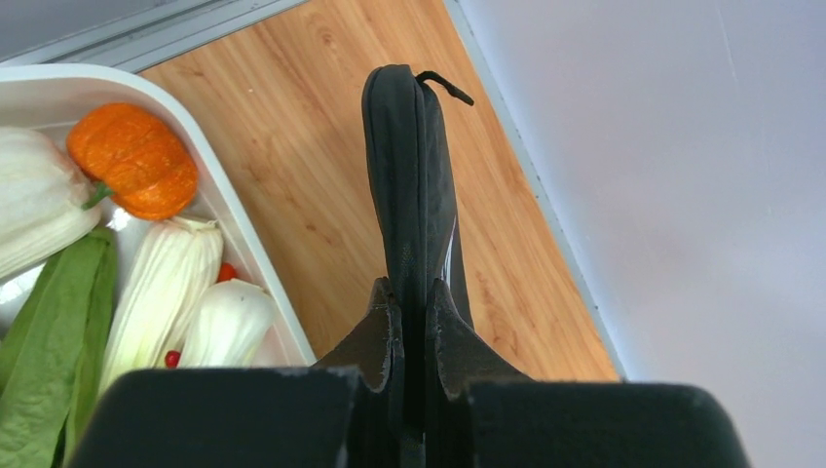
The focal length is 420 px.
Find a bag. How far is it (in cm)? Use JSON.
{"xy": [404, 166], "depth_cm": 13.0}
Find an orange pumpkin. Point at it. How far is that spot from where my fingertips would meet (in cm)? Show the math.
Where the fingertips would meet: at (416, 287), depth ~ 14.9 cm
Orange pumpkin: at (131, 161), depth ~ 26.0 cm
Ahead = object depth - fingertip depth = 26.0 - 14.9 = 11.1 cm
Right of the fingertips ~ -17.9 cm
Down from the fingertips ~ -6.5 cm
Distance = sqrt(ahead**2 + right**2 + down**2) = sqrt(11.1**2 + (-17.9)**2 + (-6.5)**2) = 22.0 cm
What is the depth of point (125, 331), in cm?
28.8
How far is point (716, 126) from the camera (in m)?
0.371
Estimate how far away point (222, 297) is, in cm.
28.5
